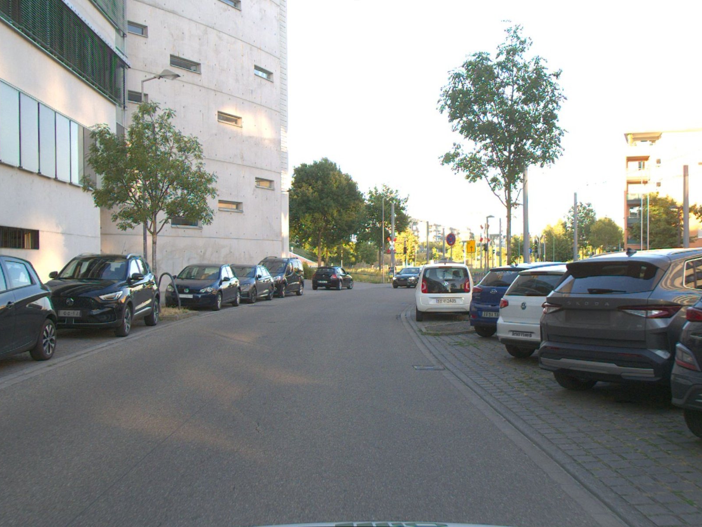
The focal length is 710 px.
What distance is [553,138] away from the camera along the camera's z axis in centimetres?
1803

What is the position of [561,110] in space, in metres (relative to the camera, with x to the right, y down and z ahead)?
(5.10, -3.54, 17.16)

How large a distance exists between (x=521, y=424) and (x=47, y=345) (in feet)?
24.2

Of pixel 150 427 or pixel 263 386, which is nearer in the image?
pixel 150 427

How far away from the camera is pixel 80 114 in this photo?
26.1m

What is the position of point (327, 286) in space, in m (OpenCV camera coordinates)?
(-1.46, 1.35, 44.06)

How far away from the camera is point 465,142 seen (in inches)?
692

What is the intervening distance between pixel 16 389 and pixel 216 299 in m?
14.1

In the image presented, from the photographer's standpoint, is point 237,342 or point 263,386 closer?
point 263,386

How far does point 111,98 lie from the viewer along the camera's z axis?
29591 millimetres

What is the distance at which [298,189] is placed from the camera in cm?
6743

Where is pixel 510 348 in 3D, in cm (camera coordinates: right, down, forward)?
(262, 133, 1164)

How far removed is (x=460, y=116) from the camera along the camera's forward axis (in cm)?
1817

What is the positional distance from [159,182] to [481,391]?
12.5 meters

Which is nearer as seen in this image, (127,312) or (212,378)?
(212,378)

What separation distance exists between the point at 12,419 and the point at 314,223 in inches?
2315

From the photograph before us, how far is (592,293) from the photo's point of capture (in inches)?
305

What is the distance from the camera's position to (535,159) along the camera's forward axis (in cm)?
1755

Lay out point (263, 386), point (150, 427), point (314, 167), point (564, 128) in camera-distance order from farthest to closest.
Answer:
point (314, 167) → point (564, 128) → point (263, 386) → point (150, 427)

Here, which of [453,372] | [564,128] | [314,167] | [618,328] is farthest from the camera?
[314,167]

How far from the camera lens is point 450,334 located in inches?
612

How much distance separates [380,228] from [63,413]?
72434 mm

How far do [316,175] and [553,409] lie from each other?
199 feet
